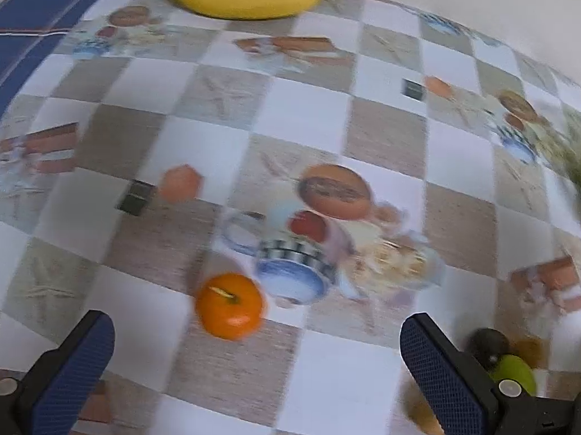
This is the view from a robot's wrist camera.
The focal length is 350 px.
Prompt: The dark fruit located at (490, 342) would linger in the frame longest under a pan in which direction, left or right?
[A] left [B] right
Response: B

Prompt: To line the loose mandarin located at (230, 306) up vertically with the dark fruit located at (490, 342) in the picture, must the loose mandarin located at (230, 306) slide to the right?
[A] yes [B] no
Response: A

